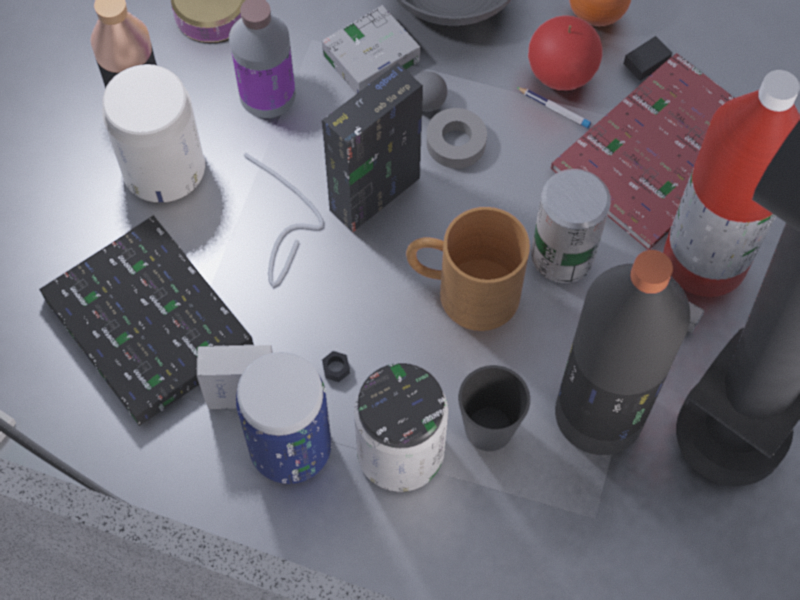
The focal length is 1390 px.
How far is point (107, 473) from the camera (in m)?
1.332
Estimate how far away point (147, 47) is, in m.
1.402
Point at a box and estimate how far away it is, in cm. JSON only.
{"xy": [370, 48], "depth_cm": 151.4}
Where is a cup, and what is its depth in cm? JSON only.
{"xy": [493, 406], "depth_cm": 135.5}
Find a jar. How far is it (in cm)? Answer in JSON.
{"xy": [284, 417], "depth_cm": 120.4}
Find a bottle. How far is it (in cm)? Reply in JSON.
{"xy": [725, 187], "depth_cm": 123.8}
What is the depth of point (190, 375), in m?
1.349
